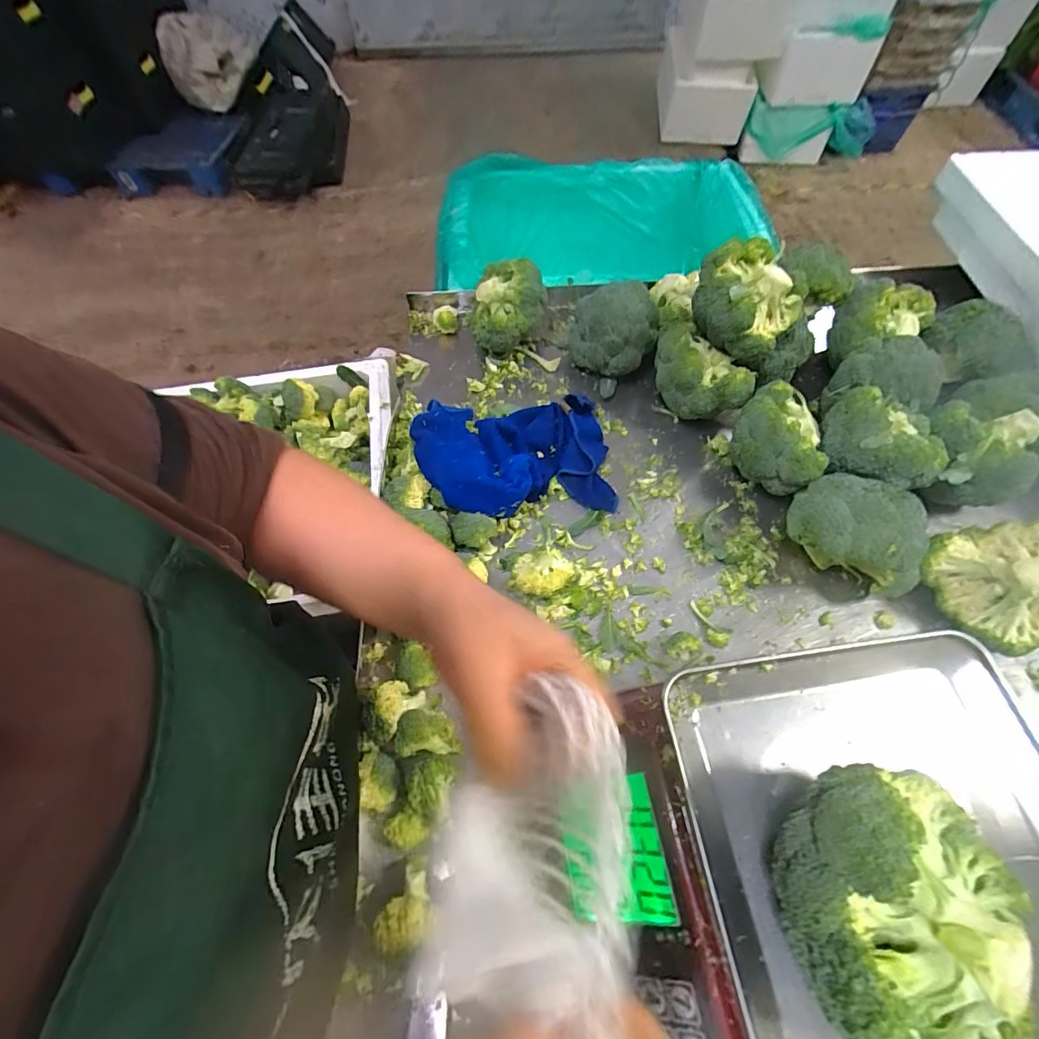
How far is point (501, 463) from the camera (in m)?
0.520
